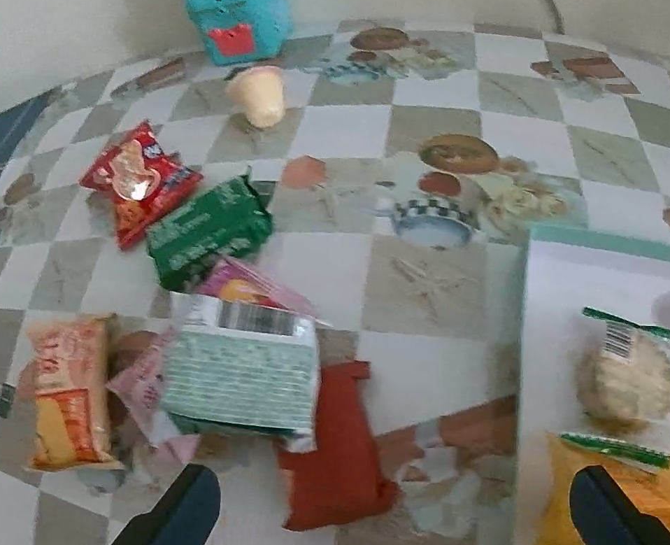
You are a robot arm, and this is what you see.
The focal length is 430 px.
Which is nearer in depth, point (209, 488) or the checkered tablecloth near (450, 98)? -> point (209, 488)
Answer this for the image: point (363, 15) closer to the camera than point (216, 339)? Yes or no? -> no
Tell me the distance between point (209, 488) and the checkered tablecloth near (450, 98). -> 309 millimetres
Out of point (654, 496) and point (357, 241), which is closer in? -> point (654, 496)
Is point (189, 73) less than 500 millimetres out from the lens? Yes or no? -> yes
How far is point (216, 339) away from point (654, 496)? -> 184 millimetres
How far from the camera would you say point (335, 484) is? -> 163 millimetres
